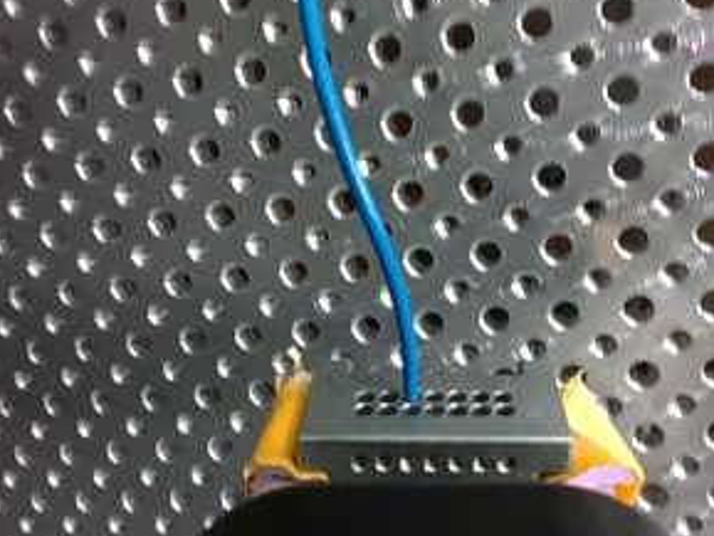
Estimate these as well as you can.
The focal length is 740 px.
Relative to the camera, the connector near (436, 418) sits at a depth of 12.1 cm.
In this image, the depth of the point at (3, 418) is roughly 28.2 cm.
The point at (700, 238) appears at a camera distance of 19.3 cm.
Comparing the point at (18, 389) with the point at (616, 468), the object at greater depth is the point at (18, 389).
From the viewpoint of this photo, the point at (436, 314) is 22.5 cm away.
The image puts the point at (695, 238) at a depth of 19.2 cm.
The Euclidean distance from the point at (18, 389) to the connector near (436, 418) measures 20.5 cm.
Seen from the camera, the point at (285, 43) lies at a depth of 21.2 cm.
